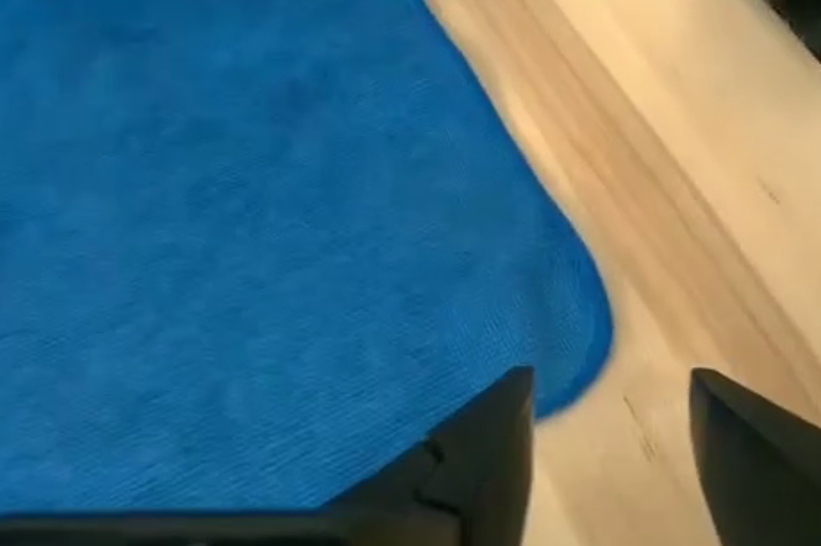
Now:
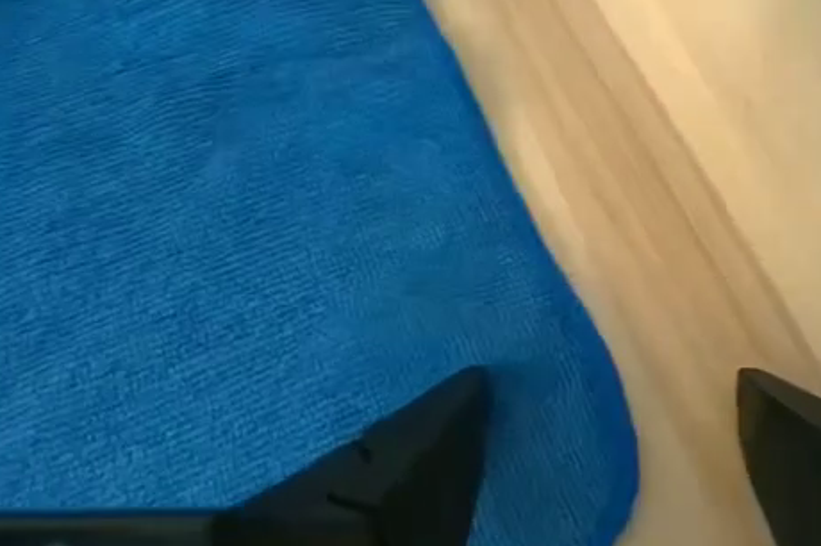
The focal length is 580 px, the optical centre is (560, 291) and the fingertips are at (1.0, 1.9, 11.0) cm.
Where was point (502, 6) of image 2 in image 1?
[488, 10]
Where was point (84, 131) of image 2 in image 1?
[203, 126]
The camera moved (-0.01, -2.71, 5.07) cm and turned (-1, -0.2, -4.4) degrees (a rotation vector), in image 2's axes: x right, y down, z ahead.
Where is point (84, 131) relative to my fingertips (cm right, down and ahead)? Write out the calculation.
Same point in image 1: (203, 126)
Lens distortion: small
Corrected for the turn = (203, 126) rotated by (1, 0.2, 4.4) degrees = (218, 88)
Disparity in x = 218 - 84 = 134 px
Pixels from centre = 218 - 560 = -342 px
Depth = (focal length * move right - pixels from centre * move ahead) / disparity = (580 * (-0.01) - (-342) * 5.07) / 134 = (-5.8 - (-1733.94)) / 134 = 1728.14 / 134 = 12.9 cm
Right of the camera = (x - centre x) * depth / focal length = (84 - 560) * 12.9 / 580 = -10.6 cm
Down from the camera = (y - centre y) * depth / focal length = (131 - 291) * 12.9 / 580 = -3.6 cm
From the fingertips = (right, down, depth) - fingertips = (-10.6, -3.6, 12.9) - (1.0, 1.9, 11.0) = (-11.6, -5.5, 1.9) cm
If I closed now, would that point be between the fingertips? no
